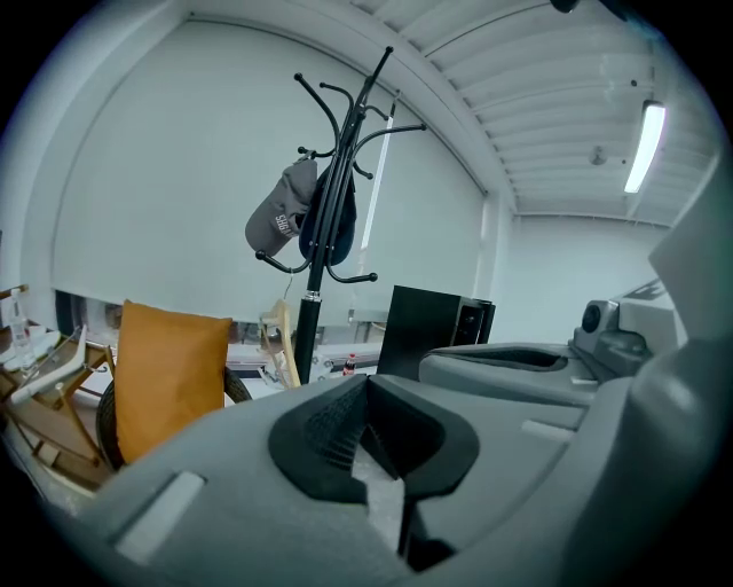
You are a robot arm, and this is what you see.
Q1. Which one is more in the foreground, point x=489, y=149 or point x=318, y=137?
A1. Point x=318, y=137.

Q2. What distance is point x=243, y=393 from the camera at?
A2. Approx. 451 millimetres.

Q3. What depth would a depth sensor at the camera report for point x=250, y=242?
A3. Approx. 380 millimetres.

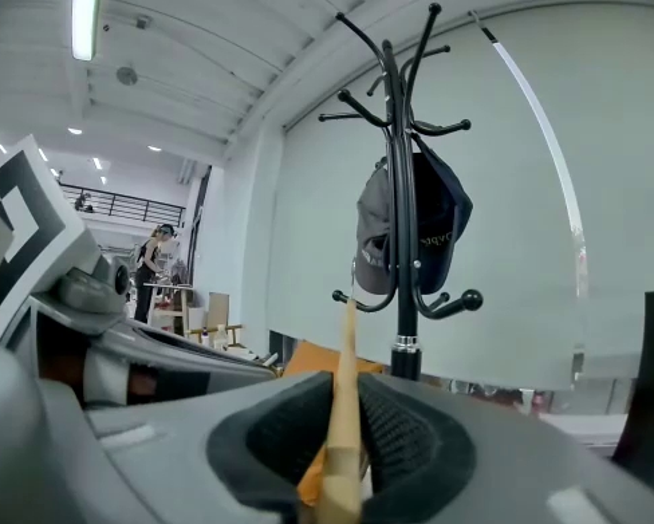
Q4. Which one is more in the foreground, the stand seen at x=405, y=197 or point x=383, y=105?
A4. The stand seen at x=405, y=197.

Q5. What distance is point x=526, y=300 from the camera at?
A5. Approx. 443 millimetres.

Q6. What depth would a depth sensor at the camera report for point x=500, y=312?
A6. Approx. 495 millimetres.

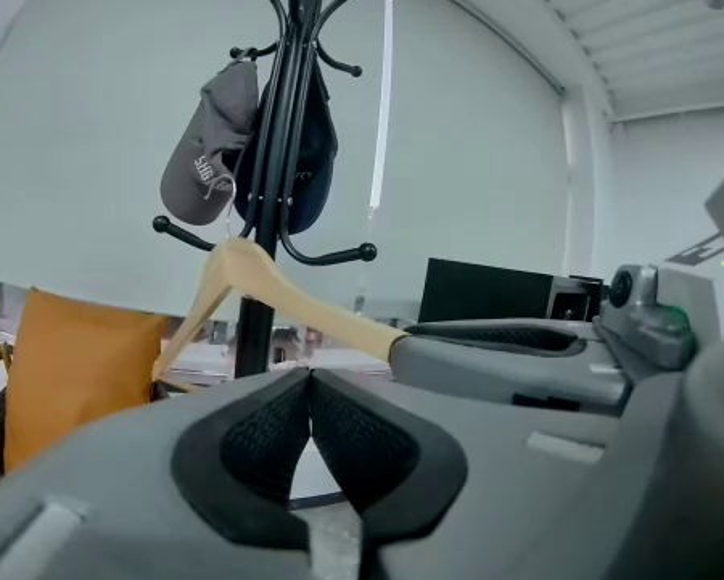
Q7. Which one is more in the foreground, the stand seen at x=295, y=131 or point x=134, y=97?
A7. The stand seen at x=295, y=131.

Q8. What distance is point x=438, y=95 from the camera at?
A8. Approx. 884 millimetres.

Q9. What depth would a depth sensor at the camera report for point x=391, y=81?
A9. Approx. 770 millimetres.

